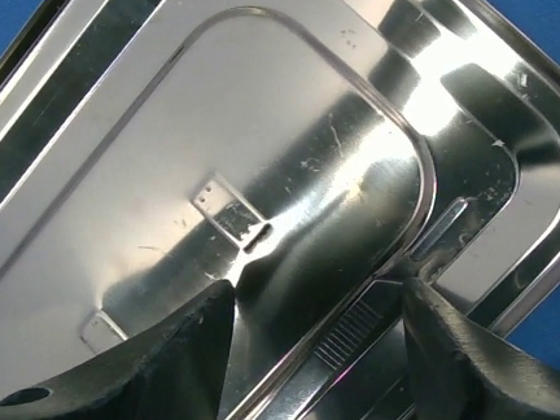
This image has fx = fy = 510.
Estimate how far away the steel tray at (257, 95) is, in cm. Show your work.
Real size ≈ 16.2 cm
Opposite edges: (16, 44), (405, 373)
Apparent size = sqrt((405 - 16)^2 + (373 - 44)^2) = 509 px
Distance from the camera = focal length * real size / apparent size = 510 * 16.2 / 509 = 16.2 cm
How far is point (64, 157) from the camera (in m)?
0.16
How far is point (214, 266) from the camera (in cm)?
15.7
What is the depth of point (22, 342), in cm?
16.7
